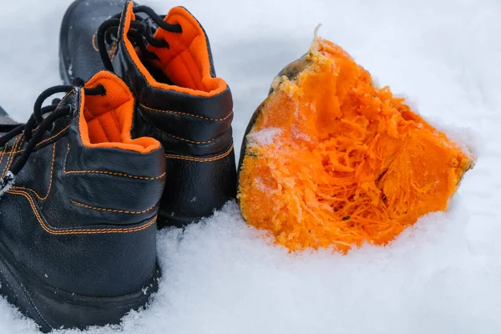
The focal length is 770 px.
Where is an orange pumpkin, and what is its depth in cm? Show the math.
Location: (341, 157)
Opposite edges: (245, 139), (458, 182)
Apparent span = √((458 − 245)² + (182 − 139)²) = 217 px
Actual span ≈ 17.0 cm
Depth = focal length × actual span / apparent span = 770 × 17.0 / 217 = 60.3 cm
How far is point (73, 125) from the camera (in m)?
0.505
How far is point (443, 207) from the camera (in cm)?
58.8
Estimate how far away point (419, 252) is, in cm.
59.4
